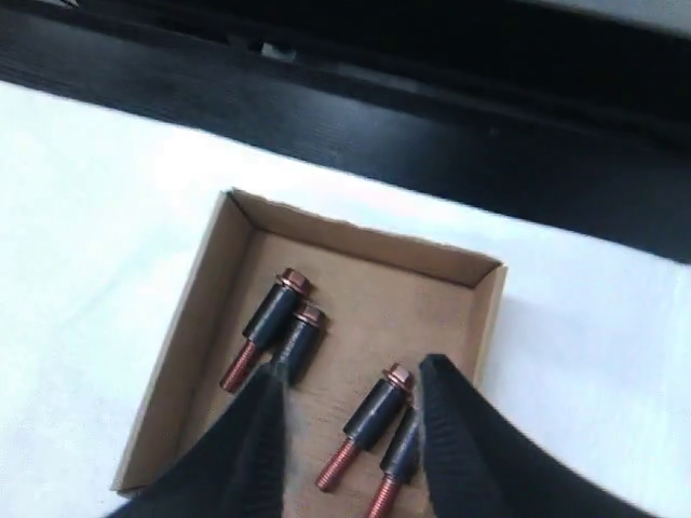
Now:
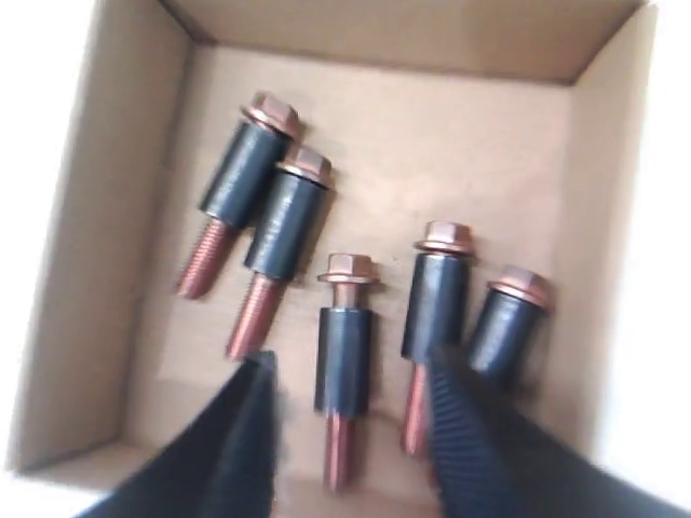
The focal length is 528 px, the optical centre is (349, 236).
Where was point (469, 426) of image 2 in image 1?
on the gripper
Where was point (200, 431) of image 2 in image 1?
on the gripper
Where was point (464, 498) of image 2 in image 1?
on the gripper
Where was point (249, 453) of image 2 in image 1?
on the gripper
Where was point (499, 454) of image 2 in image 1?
on the gripper
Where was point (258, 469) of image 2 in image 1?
on the gripper
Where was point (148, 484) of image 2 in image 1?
on the gripper
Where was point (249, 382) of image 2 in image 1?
on the gripper
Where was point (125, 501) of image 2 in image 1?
on the gripper
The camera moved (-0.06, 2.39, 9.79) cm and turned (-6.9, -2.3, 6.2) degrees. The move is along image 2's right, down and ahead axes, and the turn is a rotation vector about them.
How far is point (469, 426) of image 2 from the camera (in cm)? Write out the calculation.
Match in image 1: it moves with the camera, so can't triangulate
Estimated depth ~ 8.6 cm
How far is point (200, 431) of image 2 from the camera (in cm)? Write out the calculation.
Match in image 1: it moves with the camera, so can't triangulate
Estimated depth ~ 8.5 cm
